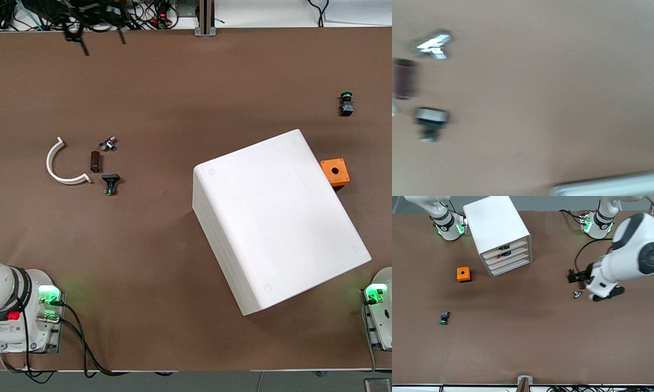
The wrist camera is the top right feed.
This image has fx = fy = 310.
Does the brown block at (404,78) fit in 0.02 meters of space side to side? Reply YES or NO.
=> NO
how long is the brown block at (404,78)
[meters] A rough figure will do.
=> I make the brown block at (404,78) about 0.06 meters.
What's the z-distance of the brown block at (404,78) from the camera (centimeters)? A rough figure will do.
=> Estimated at 48 centimeters.
